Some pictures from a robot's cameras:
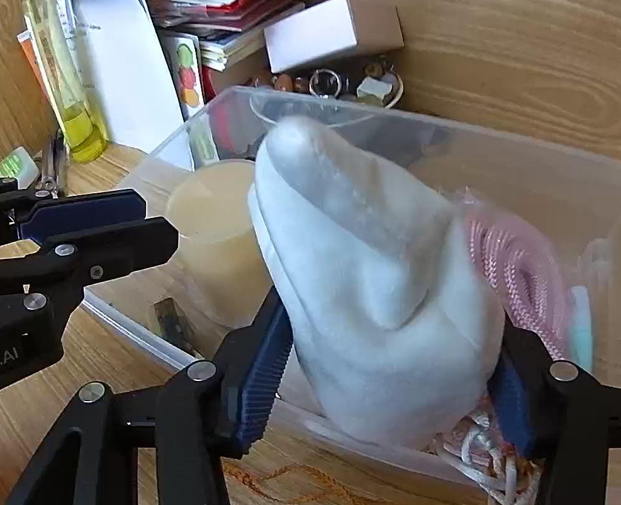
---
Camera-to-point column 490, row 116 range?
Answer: Around 25.6 centimeters
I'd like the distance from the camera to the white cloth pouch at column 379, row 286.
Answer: Around 7.7 centimeters
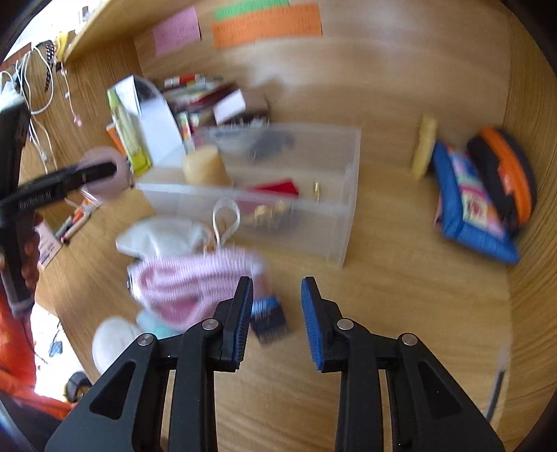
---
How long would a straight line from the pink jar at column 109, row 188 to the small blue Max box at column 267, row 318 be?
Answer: Around 18.1 centimeters
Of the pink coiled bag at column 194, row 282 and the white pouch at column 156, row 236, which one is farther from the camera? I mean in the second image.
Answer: The white pouch
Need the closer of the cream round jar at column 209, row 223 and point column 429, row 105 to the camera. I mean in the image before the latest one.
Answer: The cream round jar at column 209, row 223
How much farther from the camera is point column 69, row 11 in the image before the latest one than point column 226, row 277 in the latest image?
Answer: 10.6 centimeters
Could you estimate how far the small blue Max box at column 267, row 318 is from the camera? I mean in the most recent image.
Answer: Around 14.9 centimeters
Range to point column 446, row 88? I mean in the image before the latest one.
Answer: Around 26.1 centimeters
